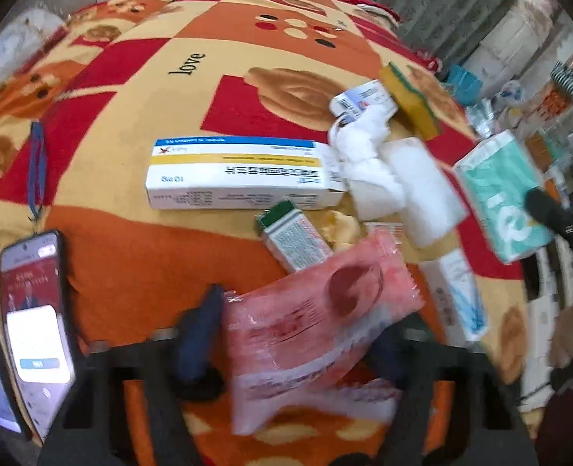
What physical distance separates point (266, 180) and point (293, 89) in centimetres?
13.7

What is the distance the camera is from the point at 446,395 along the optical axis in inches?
4.91

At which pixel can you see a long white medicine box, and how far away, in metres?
(238, 176), 0.129 metres

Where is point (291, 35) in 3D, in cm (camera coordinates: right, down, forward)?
(0.7, -30.8, 27.3)

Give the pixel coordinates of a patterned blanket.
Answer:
(139, 249)

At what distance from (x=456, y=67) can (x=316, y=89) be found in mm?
2361

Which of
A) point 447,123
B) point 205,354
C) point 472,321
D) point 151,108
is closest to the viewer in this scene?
point 205,354

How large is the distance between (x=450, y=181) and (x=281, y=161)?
21.8 cm

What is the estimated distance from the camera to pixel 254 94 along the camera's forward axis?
190mm

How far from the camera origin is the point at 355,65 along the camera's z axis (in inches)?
10.95

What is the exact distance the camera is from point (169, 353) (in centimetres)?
6.5

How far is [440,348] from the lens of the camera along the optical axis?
2.45 inches

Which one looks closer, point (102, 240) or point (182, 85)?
point (102, 240)

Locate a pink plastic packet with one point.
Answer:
(315, 307)

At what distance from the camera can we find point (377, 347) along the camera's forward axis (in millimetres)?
75

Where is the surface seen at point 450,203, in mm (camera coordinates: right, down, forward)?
(131, -24, 155)

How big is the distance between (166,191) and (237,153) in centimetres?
4.8

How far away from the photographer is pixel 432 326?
5.70 inches

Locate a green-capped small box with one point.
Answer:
(292, 238)

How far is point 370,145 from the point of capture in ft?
0.465

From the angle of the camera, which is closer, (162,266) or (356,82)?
(162,266)
